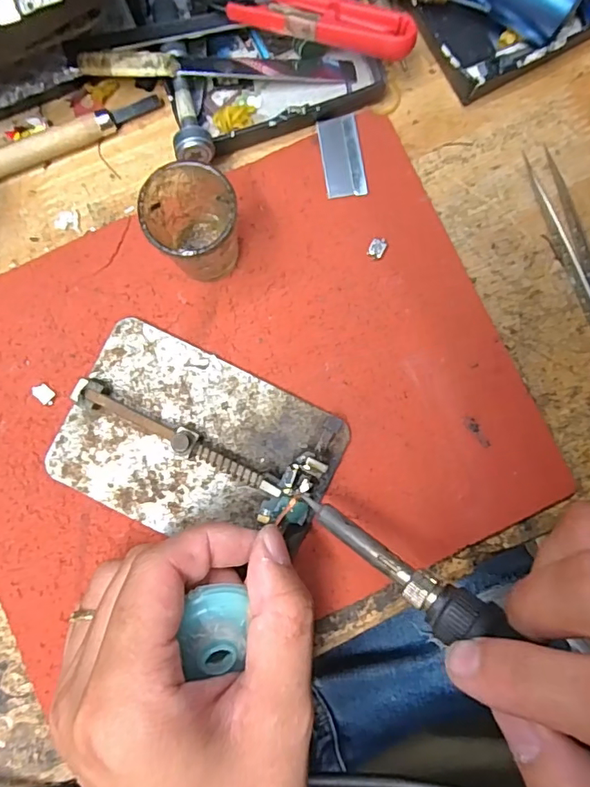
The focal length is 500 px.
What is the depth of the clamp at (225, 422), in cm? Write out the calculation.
Endpoints: (87, 378), (321, 495)
Actual span: about 11.4 cm
Span in the image = sqrt((321 - 87)^2 + (495 - 378)^2) = 262 px
Depth = focal length * actual span / span in the image = 500 * 11.4 / 262 = 21.8 cm
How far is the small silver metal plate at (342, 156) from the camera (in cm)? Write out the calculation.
Endpoints: (335, 118), (348, 197)
Actual span: about 3.7 cm
Span in the image = sqrt((348 - 335)^2 + (197 - 118)^2) = 80 px
Depth = focal length * actual span / span in the image = 500 * 3.7 / 80 = 23.1 cm
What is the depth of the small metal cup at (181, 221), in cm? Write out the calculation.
Endpoints: (192, 161), (193, 278)
Actual span: about 4.9 cm
Span in the image = sqrt((193 - 192)^2 + (278 - 161)^2) = 117 px
Depth = focal length * actual span / span in the image = 500 * 4.9 / 117 = 20.9 cm
